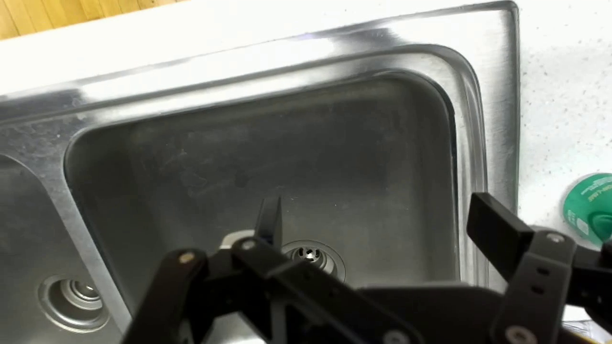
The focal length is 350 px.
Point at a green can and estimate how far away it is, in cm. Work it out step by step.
Pixel: (590, 205)
Opposite edges: (586, 176), (586, 239)
Apparent size = 239 - 176 = 63 px
Actual size ~ 5.4 cm
Distance from the camera = focal length * actual size / apparent size = 350 * 5.4 / 63 = 30.0 cm
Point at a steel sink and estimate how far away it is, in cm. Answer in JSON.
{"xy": [502, 95], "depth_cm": 27.6}
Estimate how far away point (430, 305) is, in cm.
8.6
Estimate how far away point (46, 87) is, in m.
0.290
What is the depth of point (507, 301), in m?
0.078
